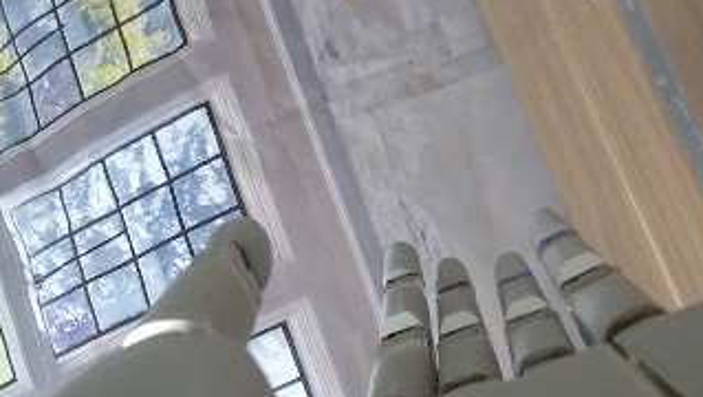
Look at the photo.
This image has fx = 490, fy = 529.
Point (499, 129) nearer to the lens than point (5, 274)? Answer in JSON.
Answer:
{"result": true}
From the camera's point of view, is point (102, 62) more than 270 millimetres away? Answer in JSON.
Answer:
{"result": true}
Kindly provide the distance between point (558, 146) and point (102, 62). [millimeters] Answer in JSON.
Answer:
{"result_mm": 494}
Depth of point (153, 252) from the viewer (millimeters)? Answer in JSON.
Answer:
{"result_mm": 544}
How far away does point (558, 146) sit from the point where this was shot (millimeters)? Answer in JSON.
Answer:
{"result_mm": 425}
How far back from the lens is point (538, 31) (millimeters)? Answer in JSON.
Answer:
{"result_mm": 370}
